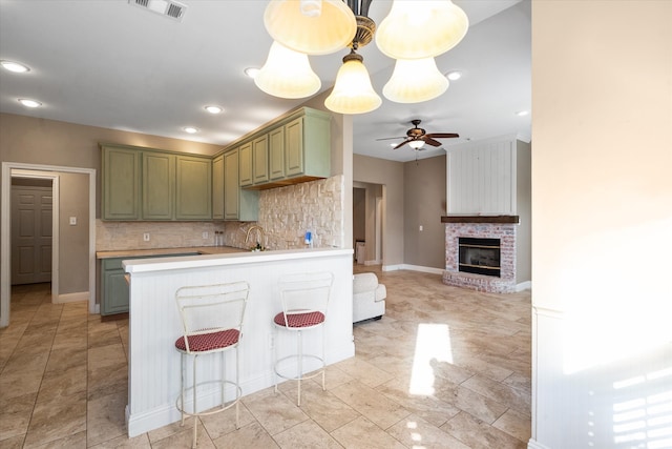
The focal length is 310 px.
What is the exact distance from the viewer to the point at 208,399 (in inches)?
88.4

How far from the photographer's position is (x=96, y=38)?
8.21 ft

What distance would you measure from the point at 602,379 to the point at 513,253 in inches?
188

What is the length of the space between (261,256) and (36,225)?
7131 mm

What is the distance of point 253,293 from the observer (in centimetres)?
248

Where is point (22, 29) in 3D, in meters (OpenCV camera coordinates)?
(-2.42, -1.50, 2.38)

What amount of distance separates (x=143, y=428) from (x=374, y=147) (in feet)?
20.0

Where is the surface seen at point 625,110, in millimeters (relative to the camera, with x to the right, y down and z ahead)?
(1366, -536, 1462)

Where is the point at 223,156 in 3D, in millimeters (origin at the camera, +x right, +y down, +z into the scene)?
(-1829, -1106, 5016)

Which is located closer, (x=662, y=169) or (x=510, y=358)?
(x=662, y=169)

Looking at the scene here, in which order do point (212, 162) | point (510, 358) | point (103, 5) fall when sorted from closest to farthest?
point (103, 5) → point (510, 358) → point (212, 162)

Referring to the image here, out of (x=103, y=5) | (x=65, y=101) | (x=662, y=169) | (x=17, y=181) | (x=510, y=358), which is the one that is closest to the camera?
(x=662, y=169)

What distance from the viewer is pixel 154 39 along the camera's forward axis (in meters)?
2.54

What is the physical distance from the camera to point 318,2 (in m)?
0.94

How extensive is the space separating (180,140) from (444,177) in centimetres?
576

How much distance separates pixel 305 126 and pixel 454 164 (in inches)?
184

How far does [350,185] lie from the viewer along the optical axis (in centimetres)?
330

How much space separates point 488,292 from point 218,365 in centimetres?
518

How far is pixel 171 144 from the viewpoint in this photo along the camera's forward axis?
208 inches

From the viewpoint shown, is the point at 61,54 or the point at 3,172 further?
the point at 3,172

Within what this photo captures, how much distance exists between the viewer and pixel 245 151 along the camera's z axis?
435cm

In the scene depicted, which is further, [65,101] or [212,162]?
[212,162]

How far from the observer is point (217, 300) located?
232 cm
